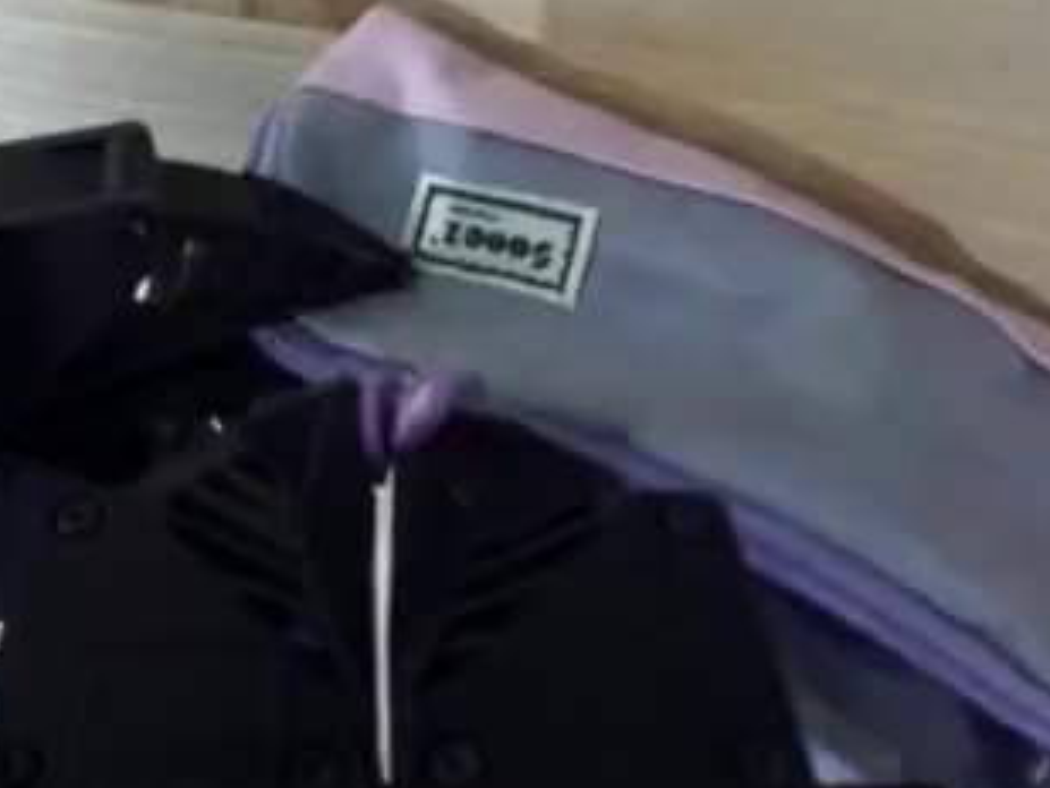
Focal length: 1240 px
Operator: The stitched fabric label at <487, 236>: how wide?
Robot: 0.8 inches.
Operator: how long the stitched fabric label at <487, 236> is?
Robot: 1.5 inches.
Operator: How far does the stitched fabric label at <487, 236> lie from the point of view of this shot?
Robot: 10.0 inches.
